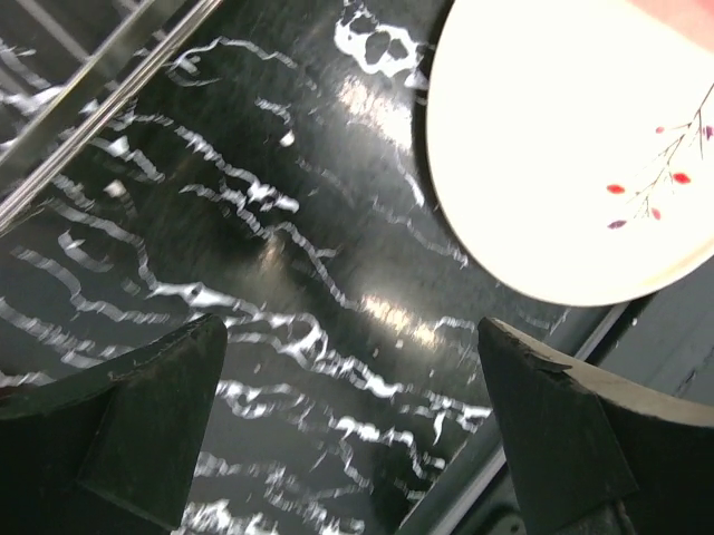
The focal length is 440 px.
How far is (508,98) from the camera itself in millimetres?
223

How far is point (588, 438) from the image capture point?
0.082m

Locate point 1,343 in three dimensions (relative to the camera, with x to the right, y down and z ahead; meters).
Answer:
(-0.195, 0.040, 0.235)

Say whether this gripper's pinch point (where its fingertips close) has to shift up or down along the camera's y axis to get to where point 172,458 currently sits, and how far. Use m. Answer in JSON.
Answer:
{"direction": "down", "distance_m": 0.027}

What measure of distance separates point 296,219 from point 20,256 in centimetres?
14.3

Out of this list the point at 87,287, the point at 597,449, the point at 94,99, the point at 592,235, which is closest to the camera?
the point at 597,449

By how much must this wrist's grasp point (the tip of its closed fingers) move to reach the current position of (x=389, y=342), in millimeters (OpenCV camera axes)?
(21, 23, 112)

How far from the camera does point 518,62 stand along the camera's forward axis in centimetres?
21.7

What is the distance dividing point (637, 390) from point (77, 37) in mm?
252

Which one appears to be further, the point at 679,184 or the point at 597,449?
the point at 679,184

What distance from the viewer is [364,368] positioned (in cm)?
26.5

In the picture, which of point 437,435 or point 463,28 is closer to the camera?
point 463,28

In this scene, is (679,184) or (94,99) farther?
(679,184)

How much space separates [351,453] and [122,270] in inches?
7.01

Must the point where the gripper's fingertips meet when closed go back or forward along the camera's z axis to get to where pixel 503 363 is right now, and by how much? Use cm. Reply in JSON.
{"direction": "back", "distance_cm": 2.1}

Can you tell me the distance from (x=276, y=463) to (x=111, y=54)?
24.6cm

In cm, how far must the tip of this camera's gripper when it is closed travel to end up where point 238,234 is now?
11.1

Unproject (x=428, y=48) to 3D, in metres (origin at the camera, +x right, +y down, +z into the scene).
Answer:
(0.035, -0.111, 0.215)

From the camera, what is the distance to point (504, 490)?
1.012 feet

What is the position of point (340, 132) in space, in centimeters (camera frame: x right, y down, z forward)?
(-0.9, -7.1, 22.2)

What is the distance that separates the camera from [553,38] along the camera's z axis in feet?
0.706

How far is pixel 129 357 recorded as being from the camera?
10.4cm

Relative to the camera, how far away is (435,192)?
0.237 meters

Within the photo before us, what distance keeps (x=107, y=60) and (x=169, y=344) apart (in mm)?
162

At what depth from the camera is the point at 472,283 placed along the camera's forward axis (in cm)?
25.6

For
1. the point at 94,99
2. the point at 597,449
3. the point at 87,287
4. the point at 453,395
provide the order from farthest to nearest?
the point at 453,395
the point at 87,287
the point at 94,99
the point at 597,449

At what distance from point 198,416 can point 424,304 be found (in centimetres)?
15.9
